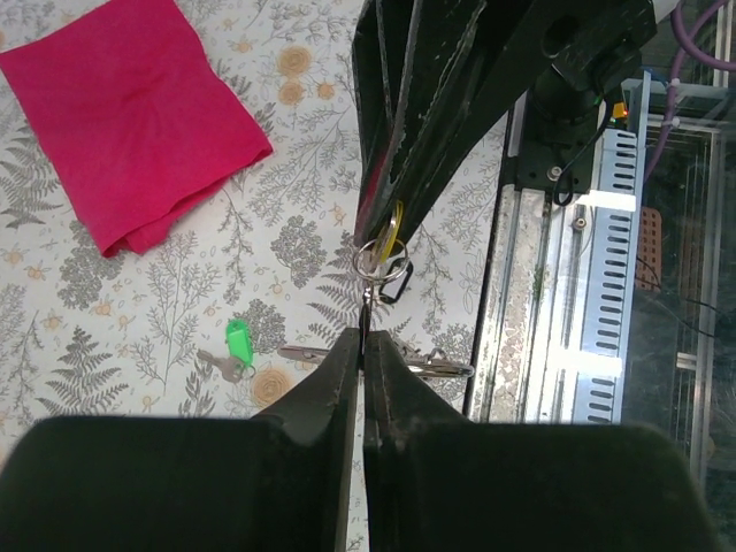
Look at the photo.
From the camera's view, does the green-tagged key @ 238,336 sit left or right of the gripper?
left
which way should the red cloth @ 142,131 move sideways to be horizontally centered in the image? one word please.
right
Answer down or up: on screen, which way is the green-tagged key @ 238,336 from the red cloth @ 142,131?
down
